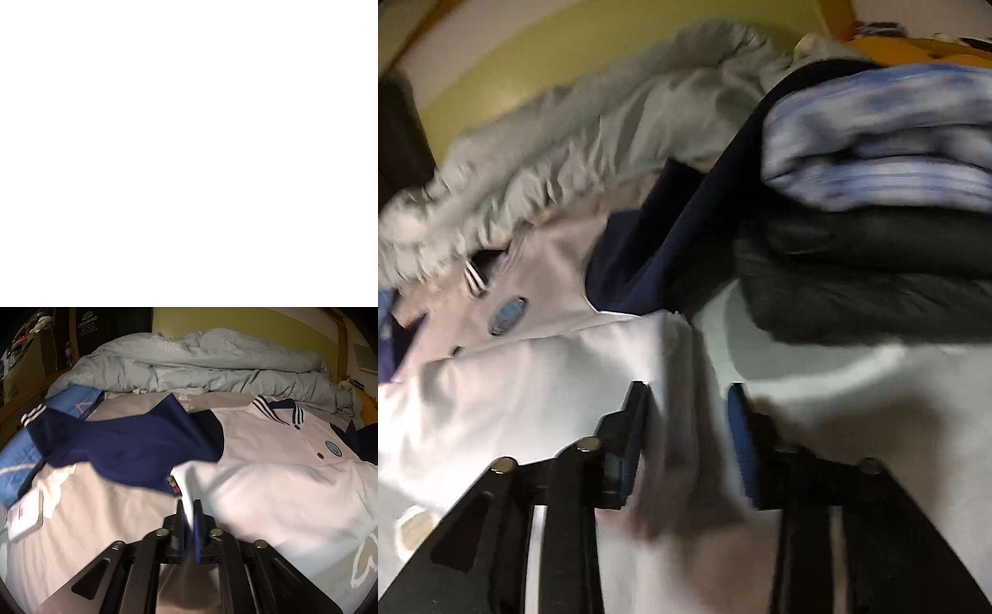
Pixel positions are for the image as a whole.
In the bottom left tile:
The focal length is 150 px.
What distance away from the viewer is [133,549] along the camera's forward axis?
6.7 cm

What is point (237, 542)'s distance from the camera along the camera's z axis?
71 millimetres

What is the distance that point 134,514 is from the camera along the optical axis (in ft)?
0.49

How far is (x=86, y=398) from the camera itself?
1.331 ft

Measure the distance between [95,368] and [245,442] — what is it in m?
0.61

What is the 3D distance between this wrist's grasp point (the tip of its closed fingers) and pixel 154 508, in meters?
0.05

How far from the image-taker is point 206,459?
0.709 ft

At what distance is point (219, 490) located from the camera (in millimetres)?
127

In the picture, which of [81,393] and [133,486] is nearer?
[133,486]

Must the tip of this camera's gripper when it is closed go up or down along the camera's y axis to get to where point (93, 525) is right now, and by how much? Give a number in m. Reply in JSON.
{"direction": "down", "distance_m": 0.036}

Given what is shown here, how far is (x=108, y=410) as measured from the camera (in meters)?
0.42

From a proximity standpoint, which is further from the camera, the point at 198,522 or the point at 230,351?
the point at 230,351

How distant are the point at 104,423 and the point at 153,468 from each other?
233 mm

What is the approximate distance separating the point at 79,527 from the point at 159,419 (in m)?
0.26

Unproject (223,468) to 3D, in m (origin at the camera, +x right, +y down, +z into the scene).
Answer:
(0.035, 0.003, 0.139)

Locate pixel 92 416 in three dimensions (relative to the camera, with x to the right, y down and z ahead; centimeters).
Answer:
(-33.8, -17.3, 41.1)

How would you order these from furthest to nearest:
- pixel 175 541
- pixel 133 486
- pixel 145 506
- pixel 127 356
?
pixel 127 356 > pixel 133 486 > pixel 145 506 > pixel 175 541

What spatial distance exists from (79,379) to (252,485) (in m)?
0.66

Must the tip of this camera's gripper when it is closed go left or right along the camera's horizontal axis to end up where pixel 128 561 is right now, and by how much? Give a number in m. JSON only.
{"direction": "left", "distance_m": 0.032}

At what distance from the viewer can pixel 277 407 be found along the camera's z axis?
1.230 ft

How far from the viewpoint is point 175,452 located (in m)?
0.23

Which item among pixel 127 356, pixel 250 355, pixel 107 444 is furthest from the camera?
pixel 127 356

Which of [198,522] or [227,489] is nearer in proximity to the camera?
[198,522]

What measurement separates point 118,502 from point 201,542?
12.9cm

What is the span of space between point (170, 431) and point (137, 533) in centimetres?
18.7

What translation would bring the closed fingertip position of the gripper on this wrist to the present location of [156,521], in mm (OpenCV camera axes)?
(-33, 22, 10)

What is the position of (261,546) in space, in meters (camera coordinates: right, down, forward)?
(0.039, 0.043, 0.062)
